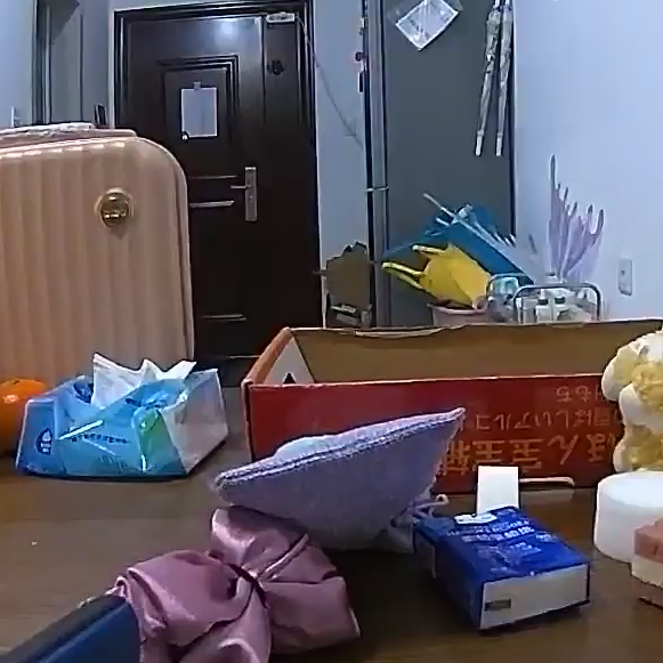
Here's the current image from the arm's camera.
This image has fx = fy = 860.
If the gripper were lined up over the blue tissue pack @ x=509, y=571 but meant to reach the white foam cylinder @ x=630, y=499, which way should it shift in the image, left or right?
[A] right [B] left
A
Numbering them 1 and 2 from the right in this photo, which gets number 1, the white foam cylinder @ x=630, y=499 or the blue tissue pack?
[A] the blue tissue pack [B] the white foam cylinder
B
